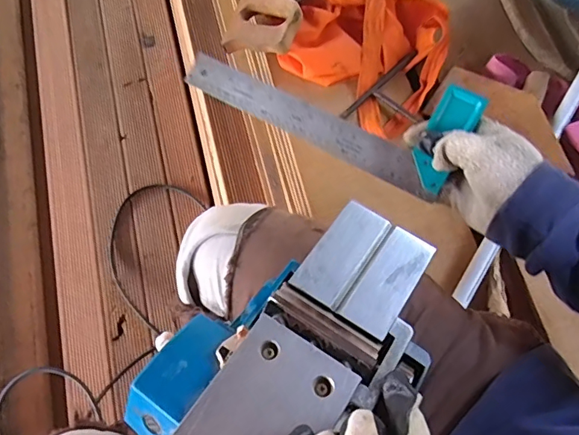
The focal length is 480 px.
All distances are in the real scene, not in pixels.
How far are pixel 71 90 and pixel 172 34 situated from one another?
0.239 m

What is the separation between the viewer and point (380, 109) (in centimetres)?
65.3

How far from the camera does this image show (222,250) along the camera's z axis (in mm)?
432

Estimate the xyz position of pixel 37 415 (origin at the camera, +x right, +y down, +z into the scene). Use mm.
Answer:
(-399, 314, 764)

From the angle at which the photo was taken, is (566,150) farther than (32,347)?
No

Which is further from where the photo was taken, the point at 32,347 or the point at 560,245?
the point at 32,347

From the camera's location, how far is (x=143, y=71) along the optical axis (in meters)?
1.007

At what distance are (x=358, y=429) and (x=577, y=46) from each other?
695mm

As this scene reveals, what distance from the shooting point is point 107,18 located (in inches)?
41.61

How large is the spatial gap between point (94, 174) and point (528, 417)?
2.675ft

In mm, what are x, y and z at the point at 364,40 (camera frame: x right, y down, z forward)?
(101, -239, 651)

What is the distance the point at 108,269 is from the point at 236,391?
621mm

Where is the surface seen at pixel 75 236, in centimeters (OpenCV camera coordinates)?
(-38.2, 3.4, 86.3)

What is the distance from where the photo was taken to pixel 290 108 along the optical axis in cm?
50.8

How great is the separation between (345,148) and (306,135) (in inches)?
1.73

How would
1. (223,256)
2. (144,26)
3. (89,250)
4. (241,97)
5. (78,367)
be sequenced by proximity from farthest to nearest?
(144,26) → (89,250) → (78,367) → (241,97) → (223,256)

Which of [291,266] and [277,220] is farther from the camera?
[277,220]

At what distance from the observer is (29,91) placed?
988 mm

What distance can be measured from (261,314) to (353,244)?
8.8 centimetres

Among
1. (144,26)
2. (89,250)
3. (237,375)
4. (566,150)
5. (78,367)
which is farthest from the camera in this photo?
(144,26)

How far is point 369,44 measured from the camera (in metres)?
0.651

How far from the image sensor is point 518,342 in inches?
16.31

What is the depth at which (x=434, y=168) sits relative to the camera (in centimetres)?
45.2
